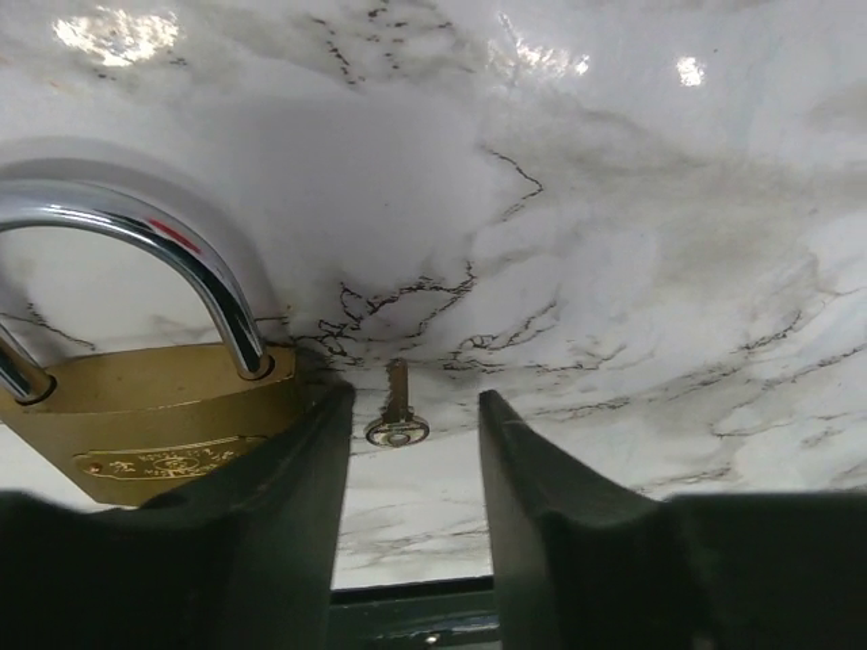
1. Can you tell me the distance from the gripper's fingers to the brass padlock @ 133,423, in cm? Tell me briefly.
The distance from the fingertips to the brass padlock @ 133,423 is 6.9 centimetres.
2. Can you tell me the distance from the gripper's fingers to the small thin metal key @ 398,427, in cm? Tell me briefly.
The distance from the fingertips to the small thin metal key @ 398,427 is 2.2 centimetres.
